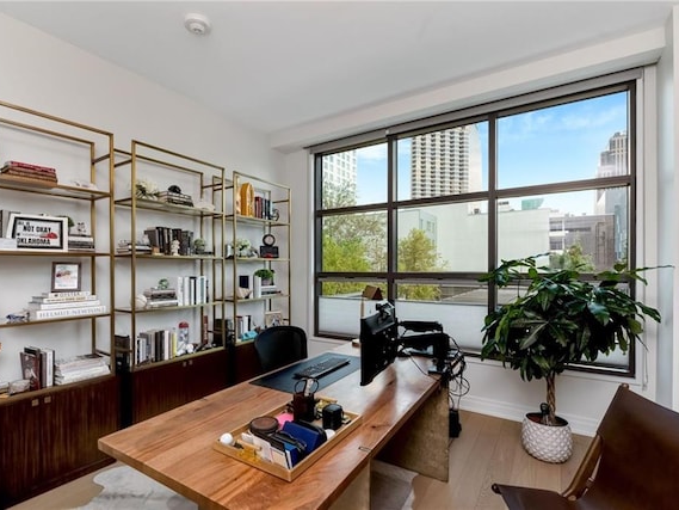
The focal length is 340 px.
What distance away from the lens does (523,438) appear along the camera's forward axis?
2511 mm

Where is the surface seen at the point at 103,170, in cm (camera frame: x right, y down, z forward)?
(-187, -67, 269)

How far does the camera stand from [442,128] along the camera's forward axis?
343cm

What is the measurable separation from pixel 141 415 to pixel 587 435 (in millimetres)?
3459

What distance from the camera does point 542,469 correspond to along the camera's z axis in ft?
7.42

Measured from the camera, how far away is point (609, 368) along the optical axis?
2.75m

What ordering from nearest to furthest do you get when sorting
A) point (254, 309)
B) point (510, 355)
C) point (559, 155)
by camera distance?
point (510, 355)
point (559, 155)
point (254, 309)

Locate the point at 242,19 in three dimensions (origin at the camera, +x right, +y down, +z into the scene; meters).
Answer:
(-0.64, -1.56, 2.25)

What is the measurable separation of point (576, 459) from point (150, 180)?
3973 millimetres

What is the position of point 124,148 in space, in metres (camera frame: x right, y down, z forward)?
(-1.77, -0.88, 2.80)

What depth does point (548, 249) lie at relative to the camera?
9.66ft

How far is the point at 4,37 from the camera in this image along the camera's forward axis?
86.2 inches

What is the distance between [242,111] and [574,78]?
3.01 meters

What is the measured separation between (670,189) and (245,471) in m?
2.91

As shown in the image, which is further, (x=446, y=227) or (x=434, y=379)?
(x=446, y=227)

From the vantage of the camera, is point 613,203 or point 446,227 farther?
point 446,227

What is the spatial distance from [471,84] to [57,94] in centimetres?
325

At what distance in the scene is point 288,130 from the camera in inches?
160

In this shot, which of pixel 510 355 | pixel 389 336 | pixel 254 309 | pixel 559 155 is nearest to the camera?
pixel 389 336

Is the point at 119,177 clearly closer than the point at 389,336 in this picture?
No

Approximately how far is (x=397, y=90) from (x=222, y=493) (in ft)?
10.7

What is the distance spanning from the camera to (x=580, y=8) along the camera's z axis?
7.13 ft

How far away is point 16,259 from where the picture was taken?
7.29ft
